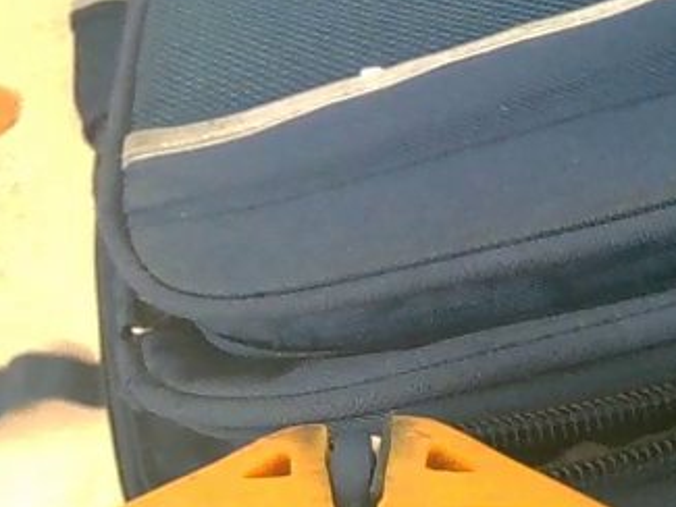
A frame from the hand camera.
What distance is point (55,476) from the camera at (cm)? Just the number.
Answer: 31.1
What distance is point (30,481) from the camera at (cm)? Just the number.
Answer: 31.6
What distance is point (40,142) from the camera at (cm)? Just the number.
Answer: 42.1
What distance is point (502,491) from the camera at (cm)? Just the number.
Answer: 7.6
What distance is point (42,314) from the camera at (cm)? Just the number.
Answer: 35.7
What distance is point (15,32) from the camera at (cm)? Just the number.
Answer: 49.2
